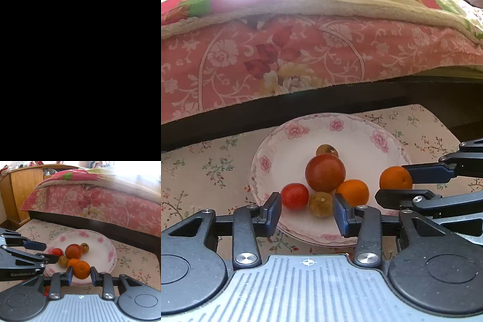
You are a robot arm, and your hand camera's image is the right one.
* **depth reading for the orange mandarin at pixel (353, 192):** 0.19 meters
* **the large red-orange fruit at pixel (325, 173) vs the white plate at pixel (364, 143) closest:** The large red-orange fruit
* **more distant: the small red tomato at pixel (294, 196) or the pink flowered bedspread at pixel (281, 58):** The pink flowered bedspread
